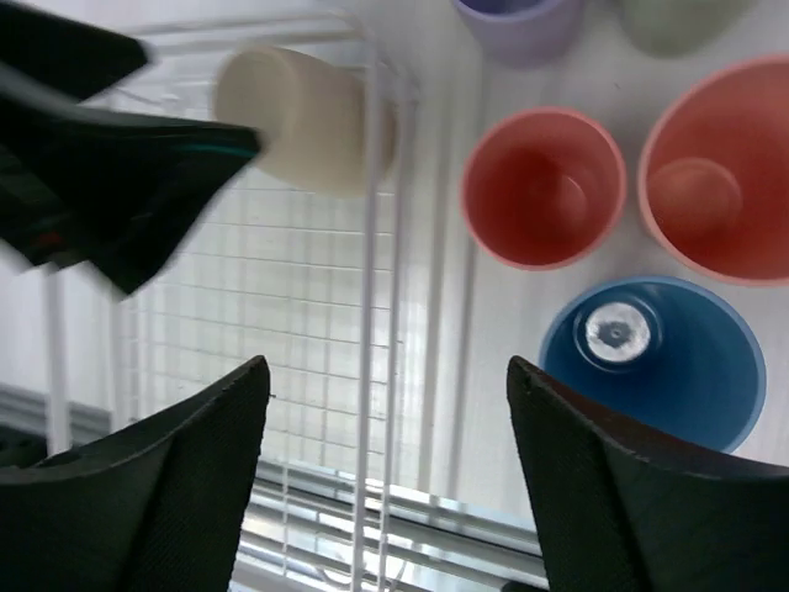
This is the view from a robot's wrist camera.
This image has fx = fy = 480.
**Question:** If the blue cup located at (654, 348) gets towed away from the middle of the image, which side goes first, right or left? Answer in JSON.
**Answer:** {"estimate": "right"}

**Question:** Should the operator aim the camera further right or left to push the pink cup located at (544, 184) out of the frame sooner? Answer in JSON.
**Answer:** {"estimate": "left"}

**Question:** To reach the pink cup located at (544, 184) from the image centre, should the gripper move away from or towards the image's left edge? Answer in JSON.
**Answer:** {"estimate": "away from"}

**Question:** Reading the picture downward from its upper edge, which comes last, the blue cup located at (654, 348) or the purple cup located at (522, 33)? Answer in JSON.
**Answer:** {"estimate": "the blue cup"}

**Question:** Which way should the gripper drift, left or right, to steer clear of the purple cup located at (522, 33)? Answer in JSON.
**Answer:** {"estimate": "left"}

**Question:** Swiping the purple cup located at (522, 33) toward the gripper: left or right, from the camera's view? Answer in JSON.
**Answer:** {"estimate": "left"}

